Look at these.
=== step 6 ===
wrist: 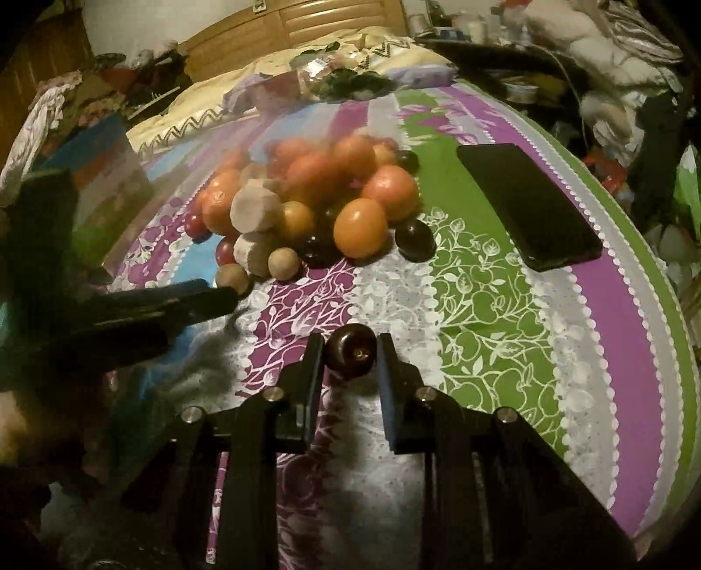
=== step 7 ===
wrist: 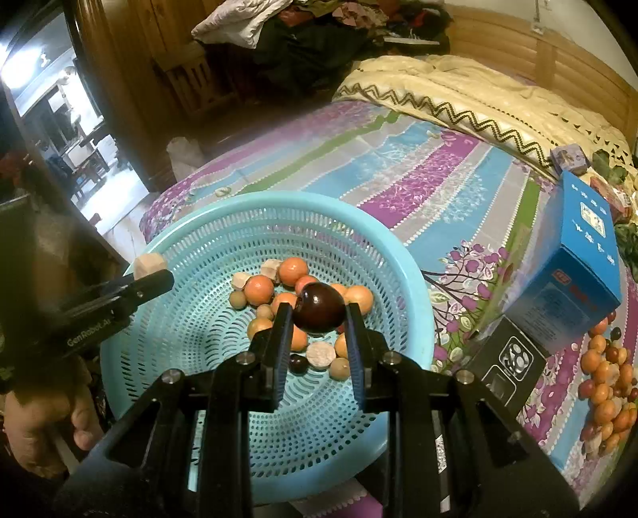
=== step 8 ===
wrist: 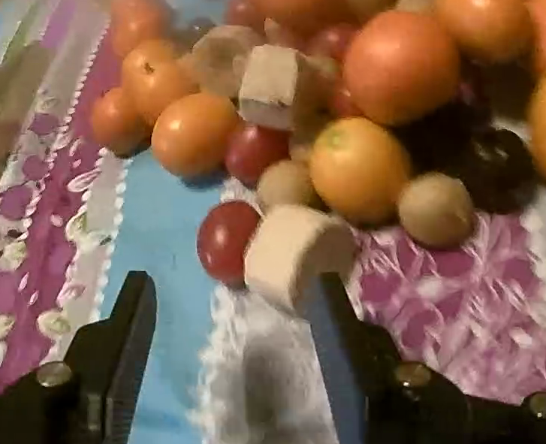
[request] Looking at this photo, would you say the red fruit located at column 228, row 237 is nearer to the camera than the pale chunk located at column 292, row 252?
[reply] nope
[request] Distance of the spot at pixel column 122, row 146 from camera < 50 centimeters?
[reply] yep
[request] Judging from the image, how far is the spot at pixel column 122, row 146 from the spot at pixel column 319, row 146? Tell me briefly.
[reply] Approximately 12.9 centimeters.
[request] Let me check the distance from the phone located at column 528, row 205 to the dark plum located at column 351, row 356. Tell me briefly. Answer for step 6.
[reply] Around 17.2 centimeters, point to point.
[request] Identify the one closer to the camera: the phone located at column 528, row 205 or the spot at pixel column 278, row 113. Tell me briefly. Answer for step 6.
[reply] the phone located at column 528, row 205
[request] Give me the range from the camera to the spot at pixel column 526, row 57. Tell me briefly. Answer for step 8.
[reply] Maybe 13.8 centimeters.
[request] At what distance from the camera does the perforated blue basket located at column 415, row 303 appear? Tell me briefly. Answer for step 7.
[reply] Depth: 19.4 centimeters.
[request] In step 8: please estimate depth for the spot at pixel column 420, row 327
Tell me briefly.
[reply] Around 14.0 centimeters.
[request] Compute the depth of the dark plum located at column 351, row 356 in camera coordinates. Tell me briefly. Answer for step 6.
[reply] It's 11.1 centimeters away.
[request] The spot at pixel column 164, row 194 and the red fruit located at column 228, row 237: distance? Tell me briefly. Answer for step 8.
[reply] They're about 6.4 centimeters apart.
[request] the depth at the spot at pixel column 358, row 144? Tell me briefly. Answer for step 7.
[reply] That's 54.6 centimeters.
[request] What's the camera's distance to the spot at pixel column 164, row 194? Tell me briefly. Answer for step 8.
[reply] About 21.6 centimeters from the camera.
